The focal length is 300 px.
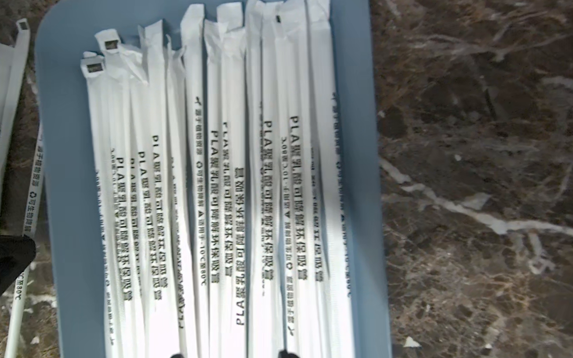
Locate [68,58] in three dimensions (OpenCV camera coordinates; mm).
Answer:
(-141, -74, 173)

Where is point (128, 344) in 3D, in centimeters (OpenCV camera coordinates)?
(-10.4, 10.2, 17.5)

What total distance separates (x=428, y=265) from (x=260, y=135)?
120mm

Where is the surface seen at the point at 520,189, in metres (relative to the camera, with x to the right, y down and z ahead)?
(0.122, 0.006, 0.187)

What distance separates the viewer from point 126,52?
0.583 ft

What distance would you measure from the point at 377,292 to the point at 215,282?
0.304 feet

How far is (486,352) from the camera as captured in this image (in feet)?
0.61

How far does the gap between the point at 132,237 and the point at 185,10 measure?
0.14 metres

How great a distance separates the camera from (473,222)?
7.36 inches

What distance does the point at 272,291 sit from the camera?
17.8 centimetres

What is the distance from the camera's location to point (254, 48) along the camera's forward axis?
182mm

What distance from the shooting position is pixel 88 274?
6.75 inches

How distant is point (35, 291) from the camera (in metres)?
0.19

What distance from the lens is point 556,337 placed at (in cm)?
18.4

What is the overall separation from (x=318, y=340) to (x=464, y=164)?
124mm

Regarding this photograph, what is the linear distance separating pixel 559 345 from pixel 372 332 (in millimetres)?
99

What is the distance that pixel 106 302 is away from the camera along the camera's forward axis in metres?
0.18

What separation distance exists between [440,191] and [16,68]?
0.31 m
